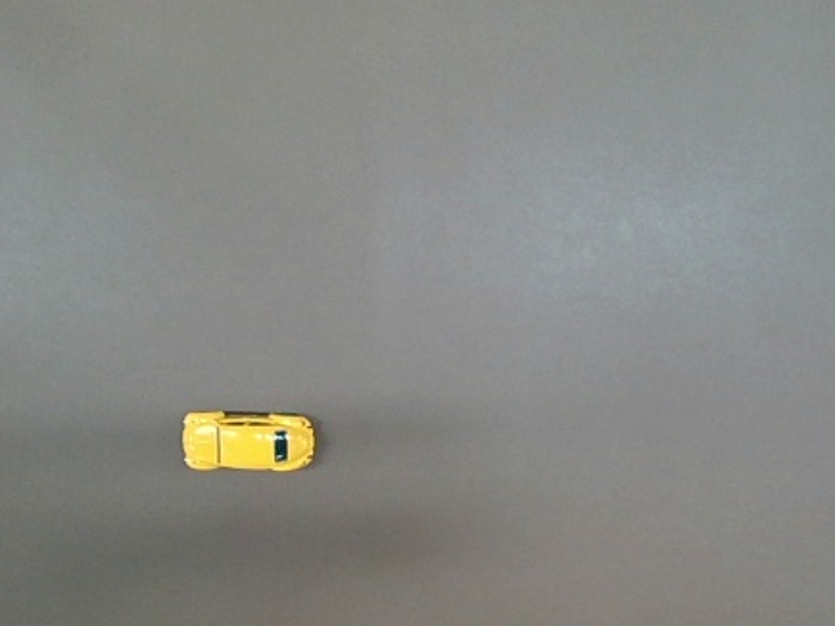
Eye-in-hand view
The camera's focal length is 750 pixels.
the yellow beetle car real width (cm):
4.4
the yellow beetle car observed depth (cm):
57.3
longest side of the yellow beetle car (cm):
10.1
